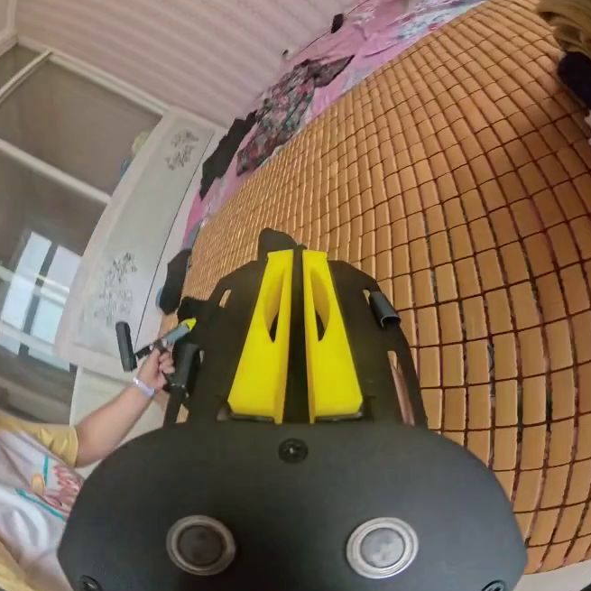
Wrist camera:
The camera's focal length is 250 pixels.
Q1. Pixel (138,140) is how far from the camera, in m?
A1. 1.382 metres.

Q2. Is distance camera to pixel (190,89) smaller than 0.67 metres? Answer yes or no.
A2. No.

